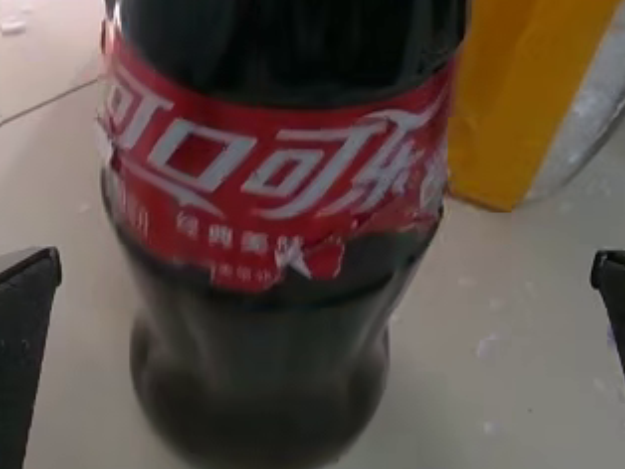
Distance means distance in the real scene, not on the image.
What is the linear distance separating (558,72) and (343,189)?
0.315 feet

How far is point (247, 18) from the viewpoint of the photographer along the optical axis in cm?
9.1

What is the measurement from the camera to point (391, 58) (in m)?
0.10

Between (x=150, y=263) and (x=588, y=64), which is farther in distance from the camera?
(x=588, y=64)

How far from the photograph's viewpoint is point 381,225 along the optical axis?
0.12 m

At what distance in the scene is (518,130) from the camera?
201 millimetres

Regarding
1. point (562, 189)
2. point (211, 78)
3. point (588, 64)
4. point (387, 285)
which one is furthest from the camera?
point (562, 189)

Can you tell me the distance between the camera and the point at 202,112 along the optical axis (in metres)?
0.10

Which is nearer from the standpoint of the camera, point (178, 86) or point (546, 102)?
point (178, 86)

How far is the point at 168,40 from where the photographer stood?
9.5 cm

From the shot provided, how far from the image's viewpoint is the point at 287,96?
0.314 feet

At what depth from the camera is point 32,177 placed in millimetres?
231

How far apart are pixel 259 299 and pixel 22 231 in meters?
0.12

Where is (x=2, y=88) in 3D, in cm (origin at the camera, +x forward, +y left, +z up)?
(25.7, 10.4, 4.9)

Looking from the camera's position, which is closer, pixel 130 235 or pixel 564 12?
pixel 130 235

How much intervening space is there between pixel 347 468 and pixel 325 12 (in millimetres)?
120

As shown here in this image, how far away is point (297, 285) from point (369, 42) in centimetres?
3.9

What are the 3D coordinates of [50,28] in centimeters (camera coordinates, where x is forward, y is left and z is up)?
(27.9, 9.5, 7.5)

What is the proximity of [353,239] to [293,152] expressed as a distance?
0.02 metres

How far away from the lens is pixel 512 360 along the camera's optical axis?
0.20m

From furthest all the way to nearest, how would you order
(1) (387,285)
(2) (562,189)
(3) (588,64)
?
(2) (562,189), (3) (588,64), (1) (387,285)

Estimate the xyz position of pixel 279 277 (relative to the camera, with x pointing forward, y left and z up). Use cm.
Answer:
(11.5, 0.5, -0.6)

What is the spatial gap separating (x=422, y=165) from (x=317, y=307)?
27 millimetres
